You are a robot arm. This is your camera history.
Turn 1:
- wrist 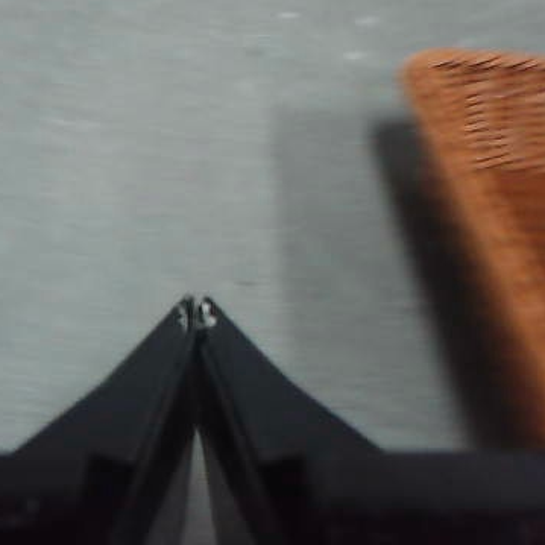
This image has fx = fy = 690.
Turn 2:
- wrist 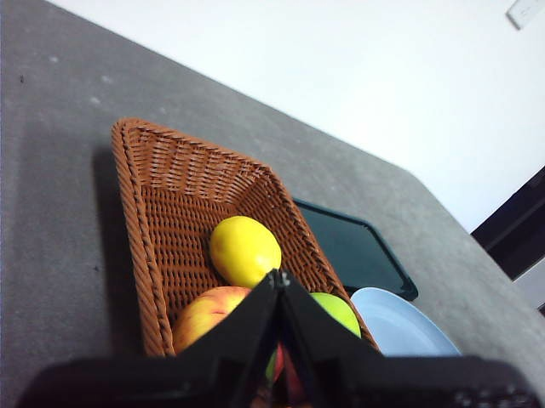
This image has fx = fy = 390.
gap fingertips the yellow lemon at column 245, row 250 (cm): 19.5
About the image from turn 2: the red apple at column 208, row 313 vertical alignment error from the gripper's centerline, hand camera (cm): 6.9 down
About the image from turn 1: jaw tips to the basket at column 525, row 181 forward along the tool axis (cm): 23.7
